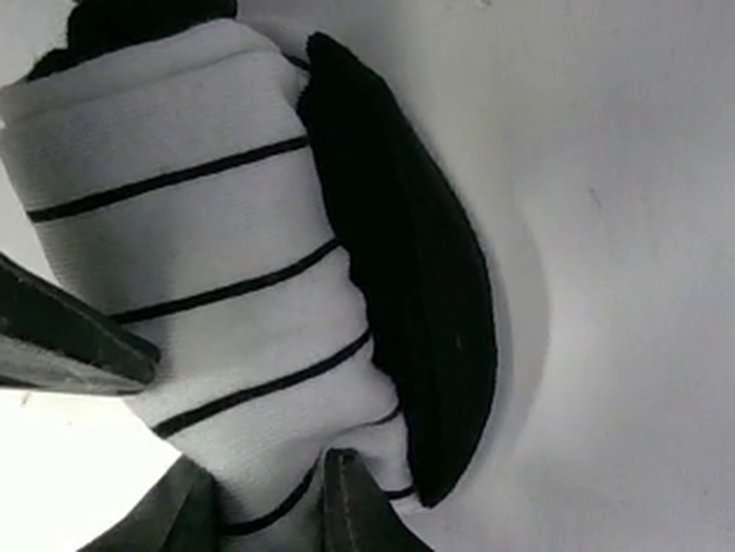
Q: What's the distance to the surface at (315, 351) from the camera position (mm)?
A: 124 mm
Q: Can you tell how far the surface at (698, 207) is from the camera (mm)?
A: 125 mm
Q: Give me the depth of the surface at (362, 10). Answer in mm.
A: 136 mm
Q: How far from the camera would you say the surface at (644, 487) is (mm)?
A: 139 mm
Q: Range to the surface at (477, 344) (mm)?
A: 139 mm
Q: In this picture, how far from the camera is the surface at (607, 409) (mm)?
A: 138 mm
